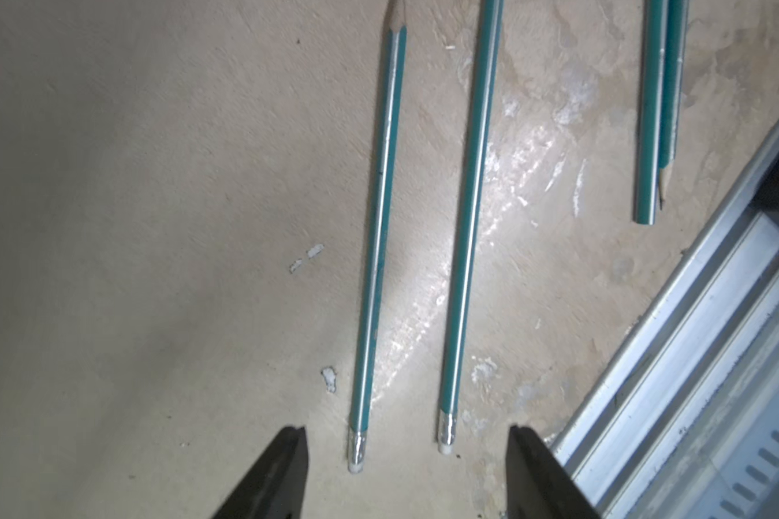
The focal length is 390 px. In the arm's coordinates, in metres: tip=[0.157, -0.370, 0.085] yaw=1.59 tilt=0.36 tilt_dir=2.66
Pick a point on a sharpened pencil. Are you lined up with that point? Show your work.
Sharpened pencil: at (377, 226)
Spot straight below the gripper: (387, 336)
Error right in the picture ≈ -0.003 m
Error up in the picture ≈ 0.043 m
Picture right, in the arm's axes = (cos(yaw), sin(yaw)) = (cos(1.59), sin(1.59)) = (-0.019, 1.000)
Picture up, in the arm's axes = (-sin(yaw), cos(yaw)) = (-1.000, -0.019)
Move = error right × picture right + error up × picture up = -0.003 × (-0.019, 1.000) + 0.043 × (-1.000, -0.019) = (-0.043, -0.004) m
Goal = tip + move = (0.157, -0.370) + (-0.043, -0.004) = (0.114, -0.374) m
Distance to move = √((-0.043)² + (-0.004)²) = 0.043 m
Lined up (within 0.02 m)? 0.043 ≥ 0.02, so no
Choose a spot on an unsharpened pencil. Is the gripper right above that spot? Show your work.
Unsharpened pencil: at (472, 197)
Spot straight below the gripper: (387, 336)
Error right in the picture ≈ 0.034 m
Error up in the picture ≈ 0.052 m
Picture right, in the arm's axes = (cos(yaw), sin(yaw)) = (cos(1.59), sin(1.59)) = (-0.019, 1.000)
Picture up, in the arm's axes = (-sin(yaw), cos(yaw)) = (-1.000, -0.019)
Move = error right × picture right + error up × picture up = 0.034 × (-0.019, 1.000) + 0.052 × (-1.000, -0.019) = (-0.053, 0.033) m
Goal = tip + move = (0.157, -0.370) + (-0.053, 0.033) = (0.104, -0.337) m
Distance to move = √((-0.053)² + 0.033²) = 0.062 m
Lined up (within 0.02 m)? 0.062 ≥ 0.02, so no
